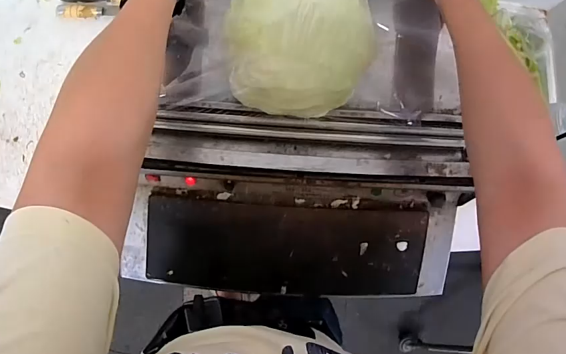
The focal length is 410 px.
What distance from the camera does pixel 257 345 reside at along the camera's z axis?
372 millimetres

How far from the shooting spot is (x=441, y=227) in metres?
0.576

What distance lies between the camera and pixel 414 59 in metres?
0.496

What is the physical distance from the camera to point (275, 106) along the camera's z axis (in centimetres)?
43.3

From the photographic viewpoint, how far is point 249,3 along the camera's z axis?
15.57 inches

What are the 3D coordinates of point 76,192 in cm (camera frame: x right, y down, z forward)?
(-14.0, 1.5, 25.6)

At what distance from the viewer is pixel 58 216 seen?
228 mm

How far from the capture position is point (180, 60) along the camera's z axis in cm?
49.3

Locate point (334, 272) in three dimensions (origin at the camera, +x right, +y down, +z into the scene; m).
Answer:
(0.073, 0.134, 0.559)

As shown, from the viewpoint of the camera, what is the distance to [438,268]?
58.2 centimetres

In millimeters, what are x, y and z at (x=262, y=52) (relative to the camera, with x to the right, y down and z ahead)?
(-20, -126, 401)

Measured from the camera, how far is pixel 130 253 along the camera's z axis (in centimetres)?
56.2
